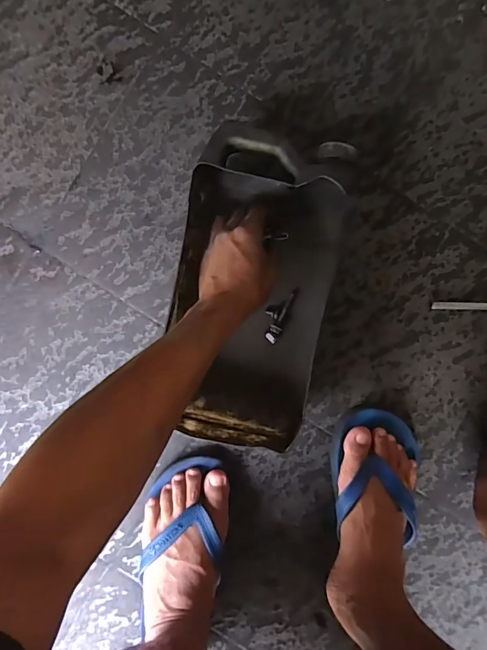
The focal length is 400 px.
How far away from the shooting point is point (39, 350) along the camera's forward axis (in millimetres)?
505

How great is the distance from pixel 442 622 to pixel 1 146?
817 mm

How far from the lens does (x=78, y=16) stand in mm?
485

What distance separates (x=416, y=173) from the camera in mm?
493

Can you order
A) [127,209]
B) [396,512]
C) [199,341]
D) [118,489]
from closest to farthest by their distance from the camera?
1. [118,489]
2. [199,341]
3. [396,512]
4. [127,209]

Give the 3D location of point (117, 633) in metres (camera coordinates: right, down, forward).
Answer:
(-0.165, 0.402, 0.519)

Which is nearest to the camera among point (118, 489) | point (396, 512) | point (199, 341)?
point (118, 489)

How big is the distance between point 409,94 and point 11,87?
1.602ft

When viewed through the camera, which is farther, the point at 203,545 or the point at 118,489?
the point at 203,545

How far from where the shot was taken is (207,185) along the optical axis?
1.542 feet

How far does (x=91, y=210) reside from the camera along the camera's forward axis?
49.7 centimetres

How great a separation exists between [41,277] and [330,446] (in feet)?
1.385

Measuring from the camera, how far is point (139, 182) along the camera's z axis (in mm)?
494

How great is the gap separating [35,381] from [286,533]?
0.375 m

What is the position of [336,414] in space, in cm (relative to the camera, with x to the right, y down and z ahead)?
(11.7, 11.3, 50.2)

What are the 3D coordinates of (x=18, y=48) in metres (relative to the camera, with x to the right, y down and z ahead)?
(-0.276, -0.339, 0.489)

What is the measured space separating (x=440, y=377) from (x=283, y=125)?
366 mm

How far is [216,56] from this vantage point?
48.7cm

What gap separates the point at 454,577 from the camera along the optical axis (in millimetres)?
508

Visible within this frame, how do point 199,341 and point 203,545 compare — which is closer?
point 199,341

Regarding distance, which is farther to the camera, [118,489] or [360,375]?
[360,375]

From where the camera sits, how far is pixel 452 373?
49.7 cm

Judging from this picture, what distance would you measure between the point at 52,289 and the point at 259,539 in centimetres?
41.5
